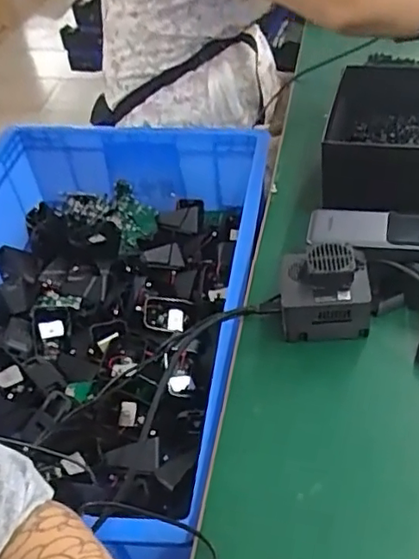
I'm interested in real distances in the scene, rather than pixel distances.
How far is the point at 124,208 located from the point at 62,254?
15.7cm

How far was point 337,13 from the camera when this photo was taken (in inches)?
32.59

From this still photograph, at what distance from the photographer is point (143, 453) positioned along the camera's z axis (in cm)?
60.3

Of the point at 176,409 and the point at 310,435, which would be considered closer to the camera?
the point at 310,435

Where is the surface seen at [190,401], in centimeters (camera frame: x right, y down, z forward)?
(-1.9, 13.8, 63.0)

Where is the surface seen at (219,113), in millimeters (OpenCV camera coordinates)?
(25, -260, 1018)

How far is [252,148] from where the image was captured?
906 millimetres

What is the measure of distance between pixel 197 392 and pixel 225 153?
1.308 ft

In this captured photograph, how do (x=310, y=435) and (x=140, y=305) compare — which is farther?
(x=140, y=305)

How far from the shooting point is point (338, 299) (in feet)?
1.59

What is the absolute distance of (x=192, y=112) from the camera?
1022mm

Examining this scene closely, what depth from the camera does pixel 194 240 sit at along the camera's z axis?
2.882ft

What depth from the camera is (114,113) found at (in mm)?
1087

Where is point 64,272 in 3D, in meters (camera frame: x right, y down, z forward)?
(-0.195, -0.001, 0.847)

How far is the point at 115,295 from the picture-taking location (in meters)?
0.80

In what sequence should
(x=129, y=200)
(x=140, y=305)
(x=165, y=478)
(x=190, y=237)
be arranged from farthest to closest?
(x=129, y=200) > (x=190, y=237) > (x=140, y=305) > (x=165, y=478)

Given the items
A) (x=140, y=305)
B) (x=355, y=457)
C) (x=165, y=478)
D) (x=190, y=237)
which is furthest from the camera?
(x=190, y=237)

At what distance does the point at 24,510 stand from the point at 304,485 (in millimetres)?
192

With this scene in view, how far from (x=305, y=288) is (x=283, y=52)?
1.04 metres

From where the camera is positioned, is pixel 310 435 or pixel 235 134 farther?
pixel 235 134

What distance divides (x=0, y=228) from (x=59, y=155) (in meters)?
0.16

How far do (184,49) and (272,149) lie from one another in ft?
0.66

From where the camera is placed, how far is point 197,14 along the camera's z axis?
98.7 cm
